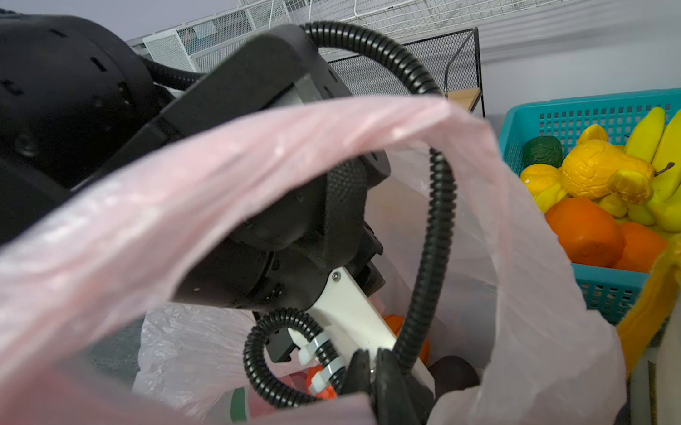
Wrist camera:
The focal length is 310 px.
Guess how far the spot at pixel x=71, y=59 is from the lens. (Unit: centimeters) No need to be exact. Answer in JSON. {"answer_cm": 10}
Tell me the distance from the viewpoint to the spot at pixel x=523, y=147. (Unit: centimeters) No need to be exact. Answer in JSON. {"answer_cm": 49}
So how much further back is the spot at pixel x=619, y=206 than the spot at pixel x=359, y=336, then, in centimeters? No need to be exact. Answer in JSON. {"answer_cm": 15}
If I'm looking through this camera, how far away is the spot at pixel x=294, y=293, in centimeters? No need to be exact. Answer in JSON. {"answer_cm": 18}
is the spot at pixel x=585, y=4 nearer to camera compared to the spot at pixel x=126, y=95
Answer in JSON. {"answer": false}
